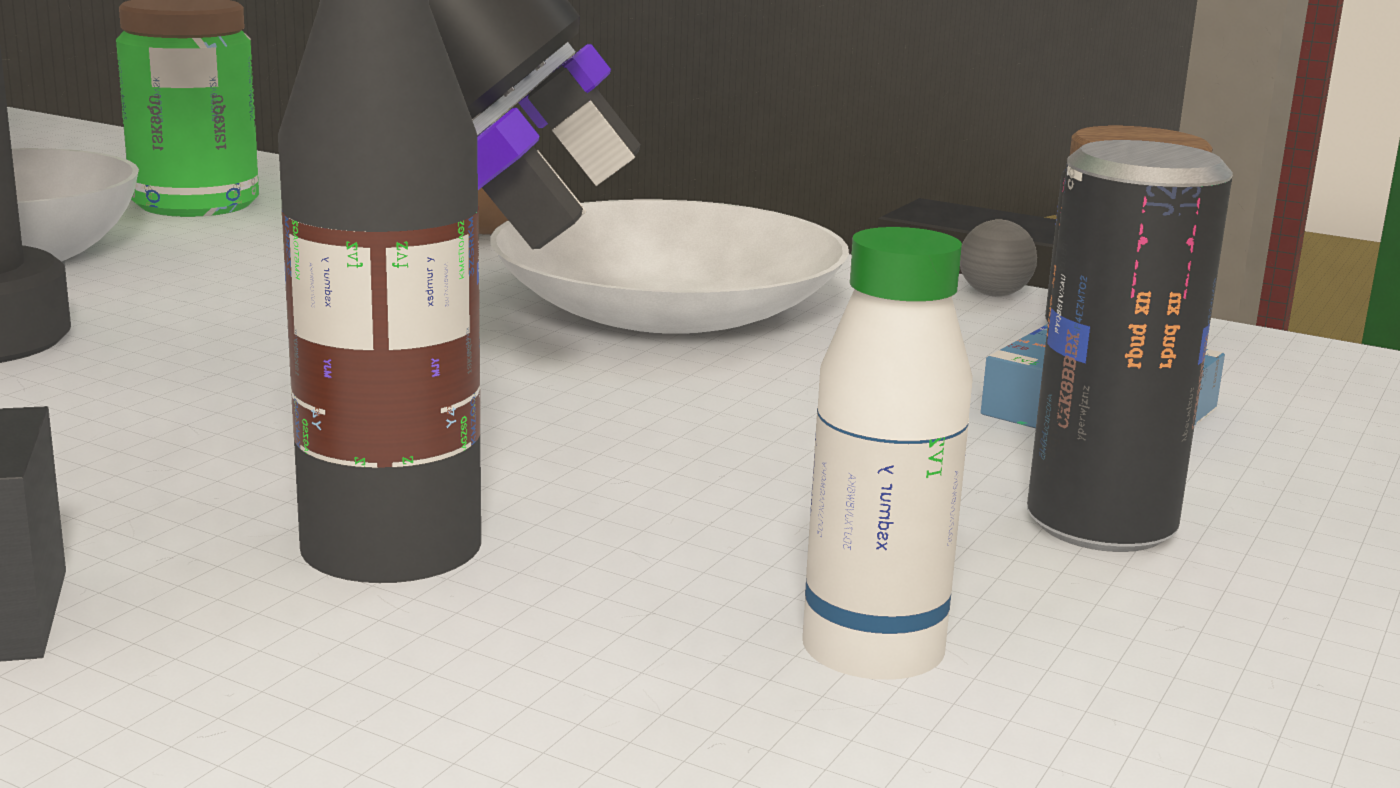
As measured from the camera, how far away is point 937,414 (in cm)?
44.5

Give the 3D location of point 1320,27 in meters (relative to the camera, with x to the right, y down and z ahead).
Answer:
(0.888, -0.524, 2.321)

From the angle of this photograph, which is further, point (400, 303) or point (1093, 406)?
point (1093, 406)

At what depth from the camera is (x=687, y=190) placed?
4.016 metres

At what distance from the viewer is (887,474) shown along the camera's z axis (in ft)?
1.473

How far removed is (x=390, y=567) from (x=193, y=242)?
17.23 inches

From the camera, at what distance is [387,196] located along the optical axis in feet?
1.556

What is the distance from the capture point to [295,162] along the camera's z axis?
47.8cm

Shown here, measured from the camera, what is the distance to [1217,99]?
2027 mm

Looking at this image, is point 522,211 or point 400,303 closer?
point 400,303

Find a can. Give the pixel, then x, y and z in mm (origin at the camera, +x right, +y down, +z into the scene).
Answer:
(1126, 341), at (139, -17, 529)

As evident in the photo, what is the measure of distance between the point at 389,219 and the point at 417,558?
0.111 metres

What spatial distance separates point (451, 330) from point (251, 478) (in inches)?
5.33

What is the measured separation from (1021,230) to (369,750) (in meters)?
0.510

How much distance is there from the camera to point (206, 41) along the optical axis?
91.0 cm

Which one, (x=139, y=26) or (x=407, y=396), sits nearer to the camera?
(x=407, y=396)

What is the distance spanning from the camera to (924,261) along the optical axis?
1.427 ft

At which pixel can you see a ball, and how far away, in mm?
(998, 258), 824 mm

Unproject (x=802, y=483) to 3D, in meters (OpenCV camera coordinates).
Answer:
(0.038, 0.033, 0.605)
